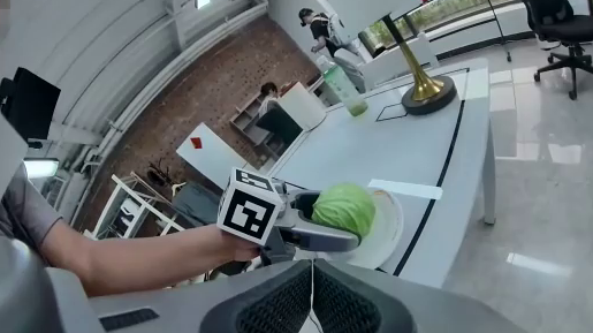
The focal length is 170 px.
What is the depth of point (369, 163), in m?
0.358
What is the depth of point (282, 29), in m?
3.019
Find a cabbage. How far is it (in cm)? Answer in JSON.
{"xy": [347, 205], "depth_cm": 22.9}
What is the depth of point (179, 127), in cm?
235.6
